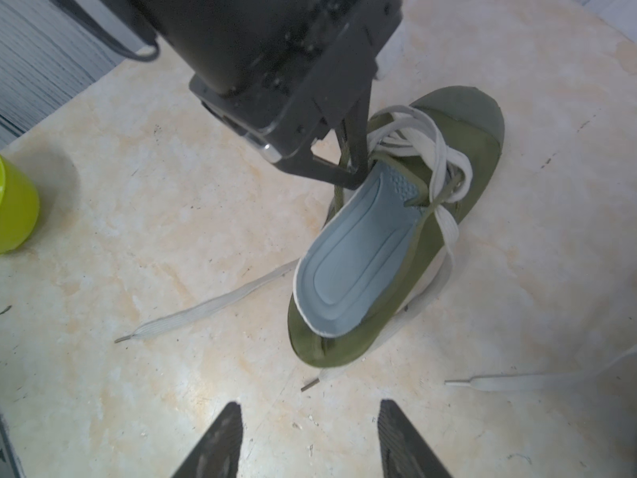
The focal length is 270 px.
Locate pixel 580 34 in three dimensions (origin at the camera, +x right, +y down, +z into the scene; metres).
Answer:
(0.267, -0.194, 0.290)

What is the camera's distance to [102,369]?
24.5 cm

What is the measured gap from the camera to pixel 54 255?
281mm

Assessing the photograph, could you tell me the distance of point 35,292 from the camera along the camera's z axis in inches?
10.69

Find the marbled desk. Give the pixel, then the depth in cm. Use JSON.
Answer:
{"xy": [141, 207], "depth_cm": 28.6}

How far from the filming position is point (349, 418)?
0.715ft

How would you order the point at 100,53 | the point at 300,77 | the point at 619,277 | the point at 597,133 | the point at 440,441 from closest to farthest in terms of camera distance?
the point at 300,77 → the point at 440,441 → the point at 619,277 → the point at 597,133 → the point at 100,53

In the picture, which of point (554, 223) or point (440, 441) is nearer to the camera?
point (440, 441)

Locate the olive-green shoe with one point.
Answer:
(471, 165)

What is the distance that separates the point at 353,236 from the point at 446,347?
0.131 meters

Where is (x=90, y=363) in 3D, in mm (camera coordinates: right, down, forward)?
(-220, 112, 248)

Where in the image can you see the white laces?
(410,136)

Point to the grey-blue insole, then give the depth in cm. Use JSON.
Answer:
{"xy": [356, 256], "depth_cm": 17.6}

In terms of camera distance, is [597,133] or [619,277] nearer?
[619,277]

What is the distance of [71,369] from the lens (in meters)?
0.248

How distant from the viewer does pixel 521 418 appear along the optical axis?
208 millimetres

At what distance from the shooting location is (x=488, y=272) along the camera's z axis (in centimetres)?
23.9

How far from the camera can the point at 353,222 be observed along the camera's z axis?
179mm

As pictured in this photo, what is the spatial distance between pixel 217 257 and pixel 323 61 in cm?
21.0

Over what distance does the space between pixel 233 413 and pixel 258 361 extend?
16.3 centimetres

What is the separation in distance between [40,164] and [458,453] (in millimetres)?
511
